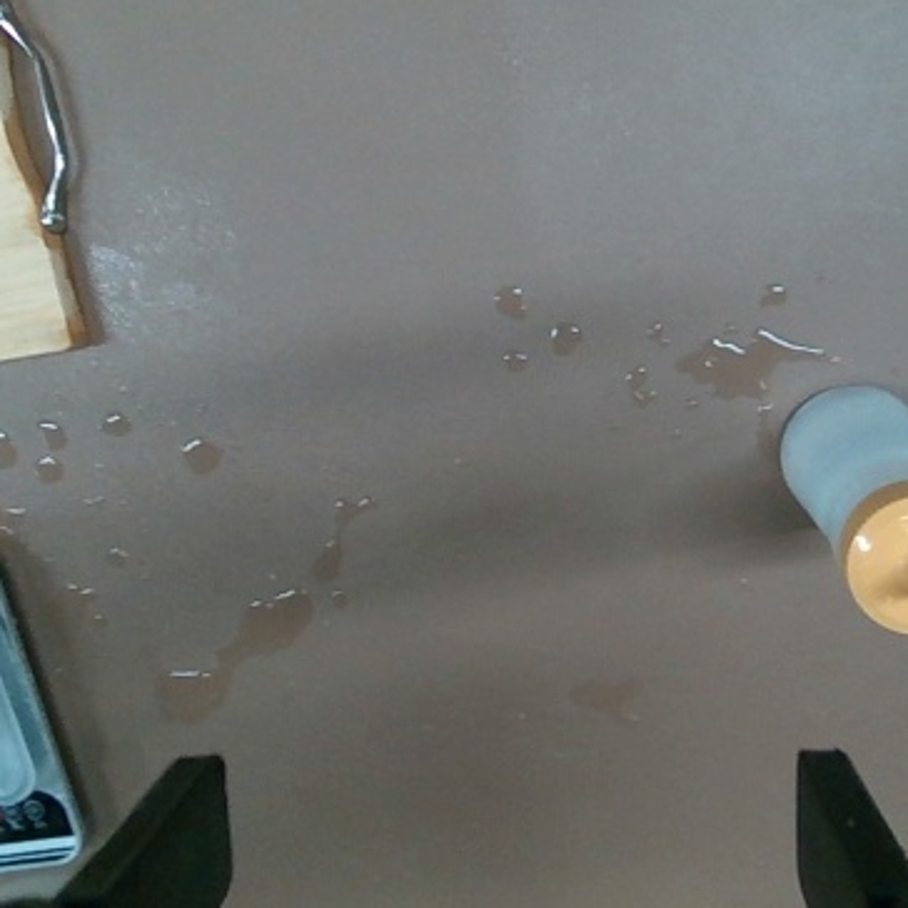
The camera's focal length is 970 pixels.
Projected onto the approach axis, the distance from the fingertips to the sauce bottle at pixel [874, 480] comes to 218 millimetres.
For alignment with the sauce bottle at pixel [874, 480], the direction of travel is right.
